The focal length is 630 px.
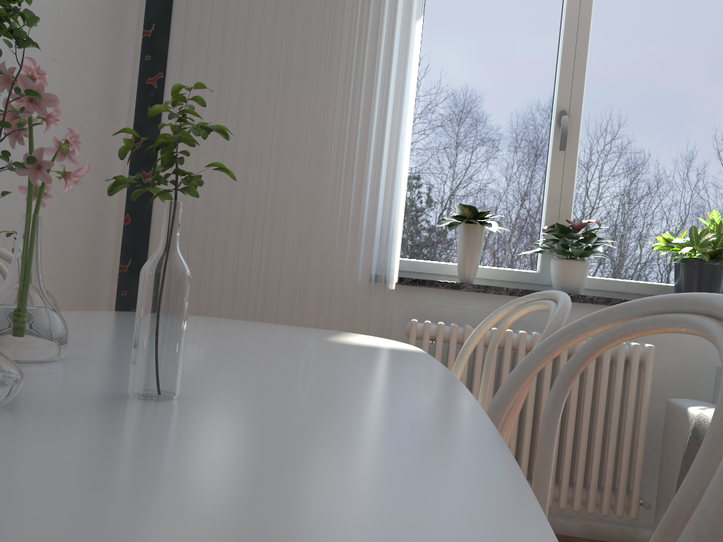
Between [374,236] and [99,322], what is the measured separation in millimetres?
1429

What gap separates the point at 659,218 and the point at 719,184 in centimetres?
28

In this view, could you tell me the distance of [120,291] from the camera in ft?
8.74

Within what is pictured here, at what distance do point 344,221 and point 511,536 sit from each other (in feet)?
7.14

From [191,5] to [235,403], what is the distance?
7.76ft

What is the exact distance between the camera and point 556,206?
267 centimetres

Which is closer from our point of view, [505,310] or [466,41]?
[505,310]

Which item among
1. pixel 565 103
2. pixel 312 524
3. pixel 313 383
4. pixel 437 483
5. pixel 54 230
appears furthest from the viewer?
pixel 565 103

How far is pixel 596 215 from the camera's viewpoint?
2.69m

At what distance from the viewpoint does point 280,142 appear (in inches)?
98.1

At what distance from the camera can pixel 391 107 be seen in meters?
2.45

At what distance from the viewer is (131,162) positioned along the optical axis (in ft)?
8.74

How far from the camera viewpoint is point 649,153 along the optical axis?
2671 millimetres

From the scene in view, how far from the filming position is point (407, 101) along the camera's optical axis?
2440 mm

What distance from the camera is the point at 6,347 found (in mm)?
676

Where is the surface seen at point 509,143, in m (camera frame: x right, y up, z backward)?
(0.65, 0.60, -2.73)

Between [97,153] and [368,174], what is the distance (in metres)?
1.06

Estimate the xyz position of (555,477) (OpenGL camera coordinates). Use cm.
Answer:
(69, -70, -224)

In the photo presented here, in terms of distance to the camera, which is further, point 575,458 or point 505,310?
point 575,458

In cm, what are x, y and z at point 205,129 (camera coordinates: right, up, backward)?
(-15, 15, -61)

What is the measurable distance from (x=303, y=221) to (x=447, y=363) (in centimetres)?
79

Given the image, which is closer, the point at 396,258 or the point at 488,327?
the point at 488,327

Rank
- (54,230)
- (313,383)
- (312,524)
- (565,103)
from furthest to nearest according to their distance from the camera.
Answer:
(565,103), (54,230), (313,383), (312,524)
